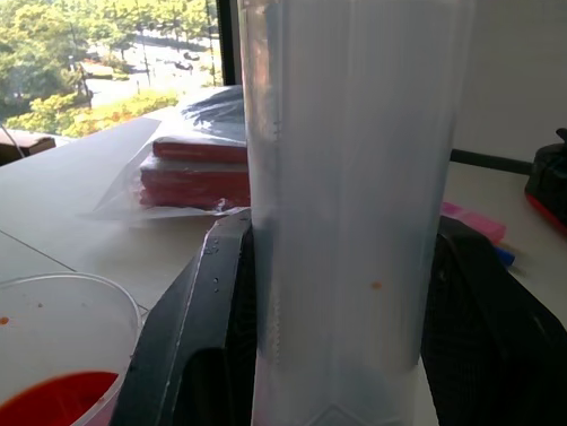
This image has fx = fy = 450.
Is the surface at (79, 401) more distant from the camera than 9.8 cm? Return a boolean.
Answer:
true
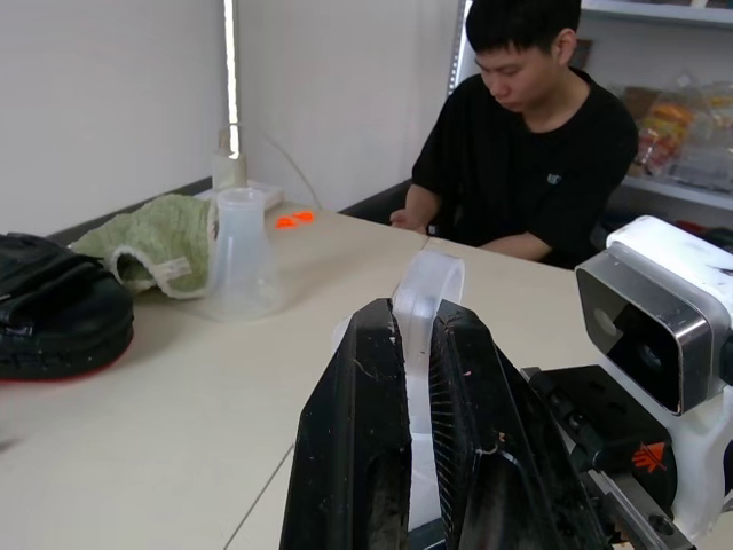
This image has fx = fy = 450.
Is the green cloth near (150, 241) more distant from the camera than 70 cm? Return a boolean.
Answer:
false
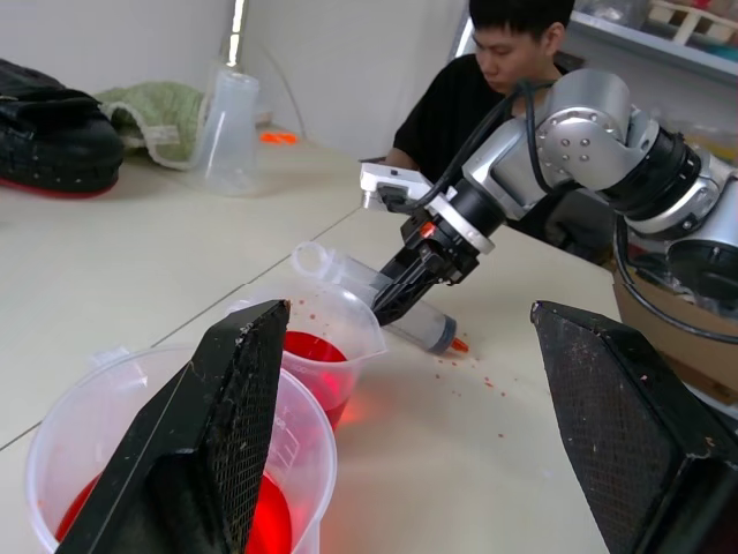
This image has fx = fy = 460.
Is the surface at (270, 313) more distant from the camera than 7 cm? Return a boolean.
Answer:
true
